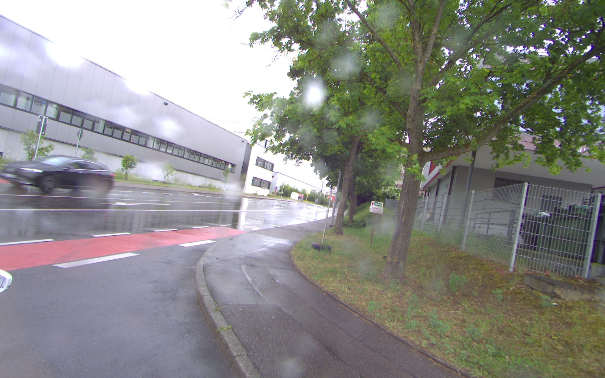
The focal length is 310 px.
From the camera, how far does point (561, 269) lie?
19.5ft

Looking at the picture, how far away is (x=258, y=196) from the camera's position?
51.1 m

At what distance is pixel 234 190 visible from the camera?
48.1 meters

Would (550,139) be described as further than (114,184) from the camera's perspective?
No

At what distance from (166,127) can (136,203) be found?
81.1 ft

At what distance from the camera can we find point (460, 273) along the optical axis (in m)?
6.25

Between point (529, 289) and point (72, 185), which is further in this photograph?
point (72, 185)

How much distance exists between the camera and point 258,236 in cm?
1107

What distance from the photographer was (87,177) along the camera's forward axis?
14.5 m

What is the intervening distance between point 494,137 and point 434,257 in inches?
130

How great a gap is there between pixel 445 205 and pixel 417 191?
4.66m

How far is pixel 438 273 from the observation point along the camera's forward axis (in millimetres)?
6641

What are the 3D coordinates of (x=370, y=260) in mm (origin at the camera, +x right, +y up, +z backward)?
(1824, -1657, -8522)

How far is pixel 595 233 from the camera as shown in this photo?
5075 millimetres

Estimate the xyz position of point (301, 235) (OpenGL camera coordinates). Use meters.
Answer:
(-0.11, -1.64, -13.91)

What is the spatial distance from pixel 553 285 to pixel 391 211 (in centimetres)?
2032

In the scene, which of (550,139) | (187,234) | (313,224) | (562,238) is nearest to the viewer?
(562,238)

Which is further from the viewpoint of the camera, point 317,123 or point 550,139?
point 550,139

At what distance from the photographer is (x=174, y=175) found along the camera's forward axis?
39.4 m

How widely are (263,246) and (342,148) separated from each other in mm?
3588

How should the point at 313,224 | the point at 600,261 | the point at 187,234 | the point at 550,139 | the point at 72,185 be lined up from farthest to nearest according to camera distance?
the point at 313,224
the point at 72,185
the point at 187,234
the point at 550,139
the point at 600,261

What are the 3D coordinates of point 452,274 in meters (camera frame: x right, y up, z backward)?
(2.99, -1.50, -6.28)

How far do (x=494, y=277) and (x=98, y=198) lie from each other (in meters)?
15.4
